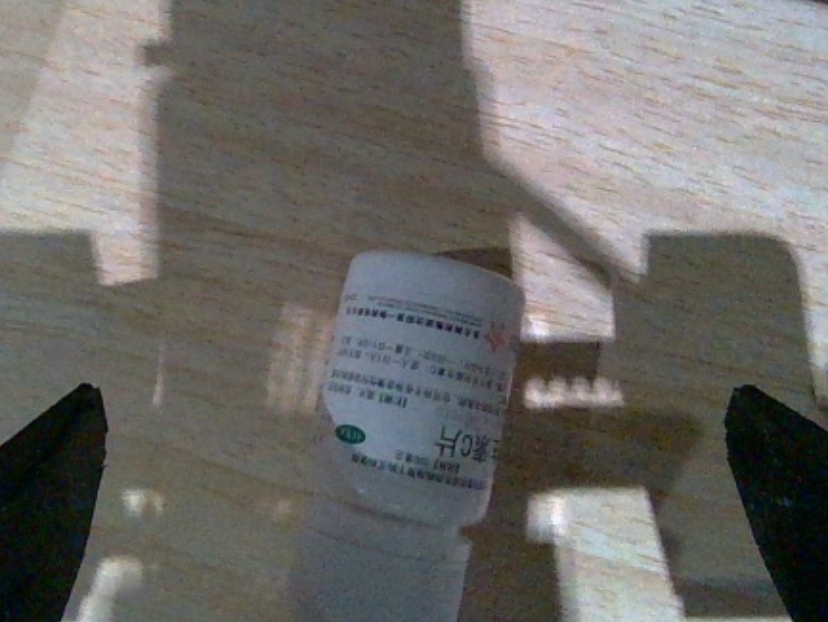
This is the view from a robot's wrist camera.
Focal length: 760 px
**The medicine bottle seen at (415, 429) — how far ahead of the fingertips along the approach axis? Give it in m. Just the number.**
0.007

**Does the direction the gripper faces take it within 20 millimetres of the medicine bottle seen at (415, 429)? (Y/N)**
Y

